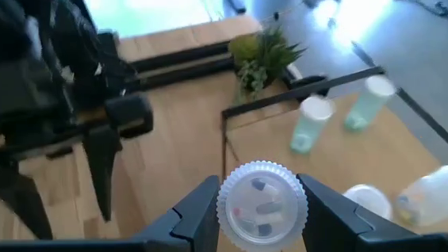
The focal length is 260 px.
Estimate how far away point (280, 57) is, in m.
0.438
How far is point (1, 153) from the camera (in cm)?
20.0
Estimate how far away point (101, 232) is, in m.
0.351
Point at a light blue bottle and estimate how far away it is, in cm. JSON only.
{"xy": [378, 93], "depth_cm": 23.5}
